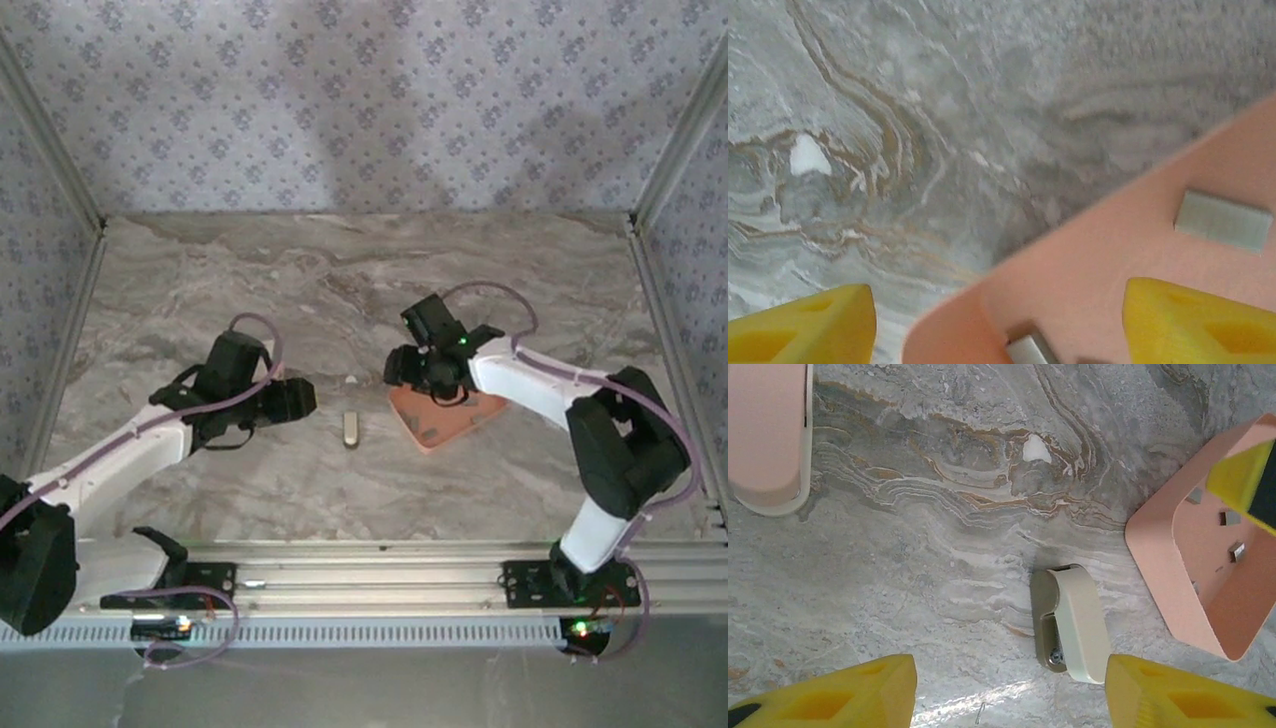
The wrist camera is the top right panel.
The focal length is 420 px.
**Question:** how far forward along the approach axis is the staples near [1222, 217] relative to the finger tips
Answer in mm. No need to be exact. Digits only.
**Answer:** 29

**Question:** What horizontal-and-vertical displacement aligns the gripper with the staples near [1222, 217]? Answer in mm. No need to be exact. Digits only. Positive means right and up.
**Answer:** (64, 2)

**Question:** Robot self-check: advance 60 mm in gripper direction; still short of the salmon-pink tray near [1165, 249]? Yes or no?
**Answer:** no

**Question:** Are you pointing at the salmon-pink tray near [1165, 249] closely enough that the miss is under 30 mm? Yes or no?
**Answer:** no

